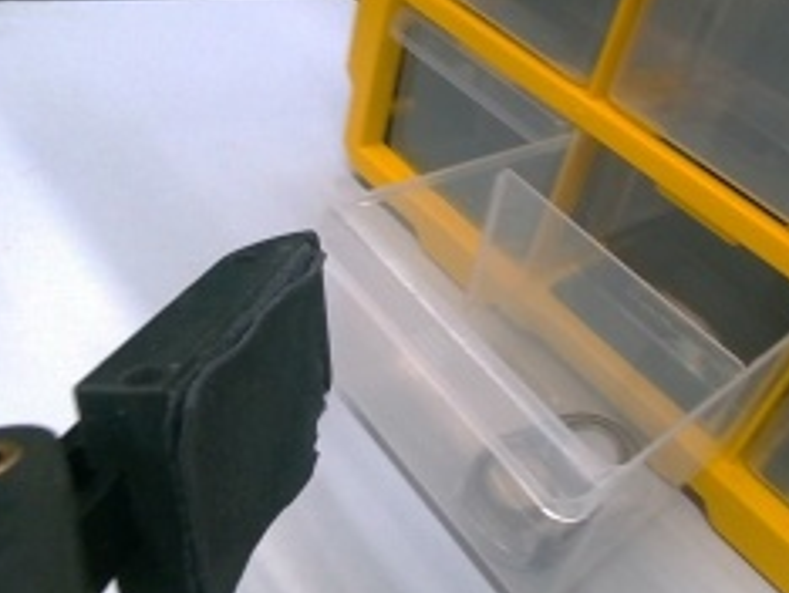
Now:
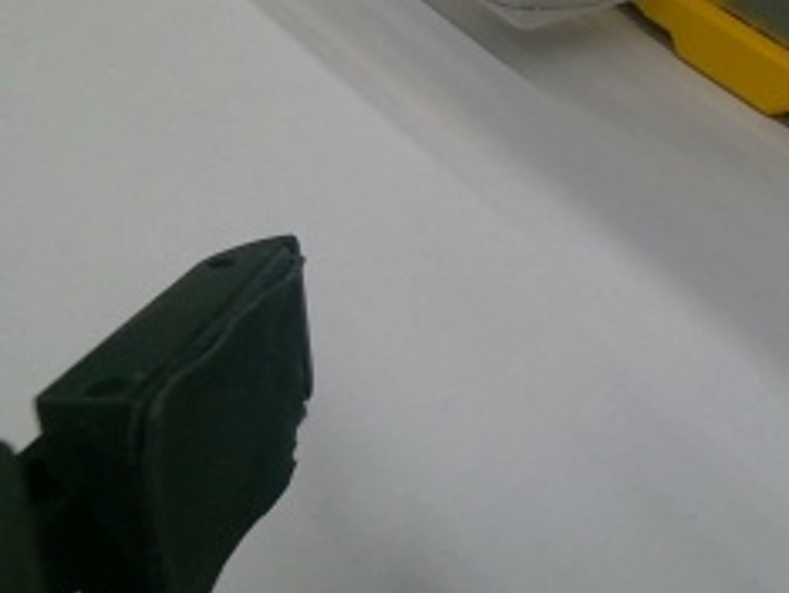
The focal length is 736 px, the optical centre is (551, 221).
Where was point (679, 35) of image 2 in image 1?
[714, 508]
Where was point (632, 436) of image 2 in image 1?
out of view
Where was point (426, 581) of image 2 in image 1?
out of view
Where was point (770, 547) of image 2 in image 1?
out of view
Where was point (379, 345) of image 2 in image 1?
out of view
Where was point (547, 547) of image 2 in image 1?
out of view
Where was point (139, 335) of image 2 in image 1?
on the gripper
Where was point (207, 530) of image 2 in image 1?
on the gripper
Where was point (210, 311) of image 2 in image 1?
on the gripper
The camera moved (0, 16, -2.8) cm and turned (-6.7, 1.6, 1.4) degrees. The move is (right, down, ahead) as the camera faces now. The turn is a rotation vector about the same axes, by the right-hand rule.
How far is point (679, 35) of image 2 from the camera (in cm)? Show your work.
Match in image 1: (714, 508)
Lens distortion: small
With the camera's turn undone = (714, 508) rotated by (6.7, -1.6, -1.4) degrees = (693, 408)
Parallax in y = 408 − 35 = 373 px
Pixels from centre = 408 − 221 = 187 px
Depth = (focal length × move down − pixels from centre × move ahead) / parallax = (736 × 16 − 187 × (-2.8)) / 373 = (11776 − (-523.6)) / 373 = 12299.6 / 373 = 33.0 cm
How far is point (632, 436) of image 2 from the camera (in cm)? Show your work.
Match in image 1: out of view, so can't triangulate
Depth by eye ≈ 17.0 cm
